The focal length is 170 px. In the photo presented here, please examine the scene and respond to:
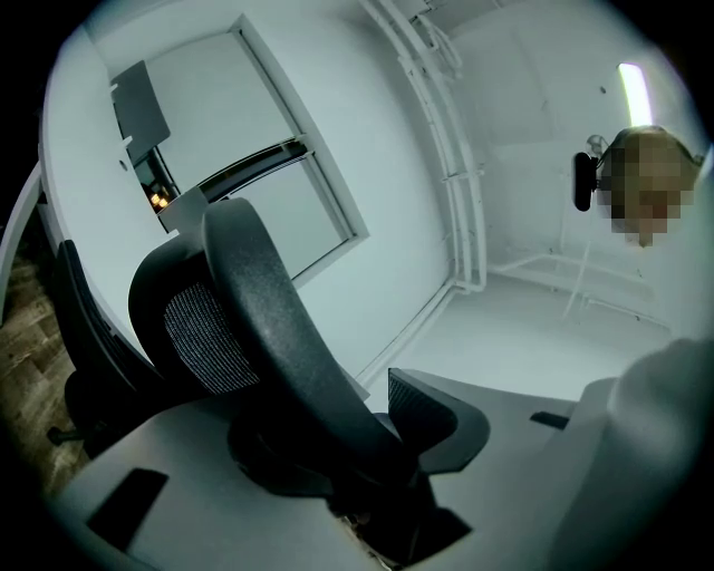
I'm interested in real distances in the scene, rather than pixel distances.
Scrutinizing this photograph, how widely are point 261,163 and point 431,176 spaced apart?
148.6 centimetres

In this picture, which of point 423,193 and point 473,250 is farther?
point 473,250

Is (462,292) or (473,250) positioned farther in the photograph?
(462,292)

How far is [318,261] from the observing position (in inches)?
46.82

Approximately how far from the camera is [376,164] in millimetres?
1068

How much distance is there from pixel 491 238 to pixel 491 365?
162.8cm

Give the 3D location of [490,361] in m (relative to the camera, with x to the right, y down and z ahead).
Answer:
(1.304, 0.729, 1.324)

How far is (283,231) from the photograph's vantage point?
1019 mm

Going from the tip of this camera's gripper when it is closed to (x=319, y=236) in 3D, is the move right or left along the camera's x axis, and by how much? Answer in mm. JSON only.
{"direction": "left", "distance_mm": 272}

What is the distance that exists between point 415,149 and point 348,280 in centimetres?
133.3

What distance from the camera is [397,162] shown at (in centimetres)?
116.3

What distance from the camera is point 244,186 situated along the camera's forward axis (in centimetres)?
81.5

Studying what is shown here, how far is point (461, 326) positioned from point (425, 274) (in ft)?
2.484

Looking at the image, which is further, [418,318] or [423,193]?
[418,318]

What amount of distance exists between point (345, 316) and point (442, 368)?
3.754 feet

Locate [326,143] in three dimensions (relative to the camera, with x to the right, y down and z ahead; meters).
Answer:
(-0.185, -0.881, 0.841)

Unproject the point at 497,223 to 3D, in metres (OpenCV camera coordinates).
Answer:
(1.806, -0.826, 1.740)

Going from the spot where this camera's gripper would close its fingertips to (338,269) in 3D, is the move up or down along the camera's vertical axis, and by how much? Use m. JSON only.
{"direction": "up", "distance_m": 0.173}

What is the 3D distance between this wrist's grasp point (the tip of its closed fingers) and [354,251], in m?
1.072

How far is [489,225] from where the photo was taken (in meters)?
1.830

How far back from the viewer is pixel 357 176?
1.015 meters

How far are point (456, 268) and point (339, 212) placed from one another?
5.004ft

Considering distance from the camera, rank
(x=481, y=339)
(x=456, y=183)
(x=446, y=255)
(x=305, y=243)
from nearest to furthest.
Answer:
1. (x=305, y=243)
2. (x=456, y=183)
3. (x=481, y=339)
4. (x=446, y=255)

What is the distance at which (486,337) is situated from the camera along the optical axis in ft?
4.973

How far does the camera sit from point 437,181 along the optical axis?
4.806ft

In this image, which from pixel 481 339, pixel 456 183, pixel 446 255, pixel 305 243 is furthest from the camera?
pixel 446 255

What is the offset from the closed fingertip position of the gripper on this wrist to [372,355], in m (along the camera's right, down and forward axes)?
(0.133, 0.575, 1.391)
